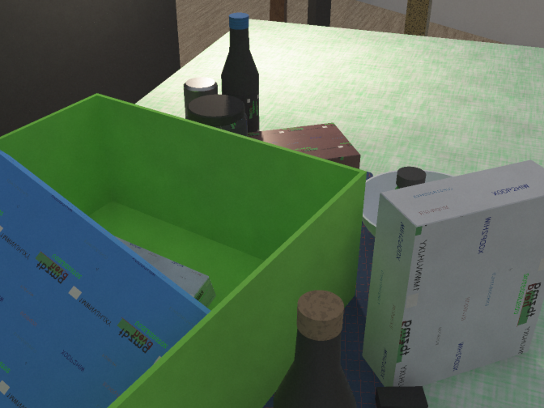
What is the depth value of the block @ (401, 397) (inches)? Leave out the unit. Answer: 24.9
what's the real distance the surface at (432, 54) to the surface at (218, 392)
Answer in inches. Leave out the unit. Answer: 46.1
Depth comparison between the surface at (219, 329) and the box @ (461, 271): which is farther? Answer: box @ (461, 271)
How much extra depth does the surface at (432, 54) have over the surface at (99, 265) (inches)? Leave out the unit. Answer: 38.5
The surface at (218, 392) is how far from the camera (inches)? Leave out the unit. Answer: 21.6
Need depth of the surface at (25, 320) from the camera. Answer in inches. Leave out the unit. Answer: 21.2
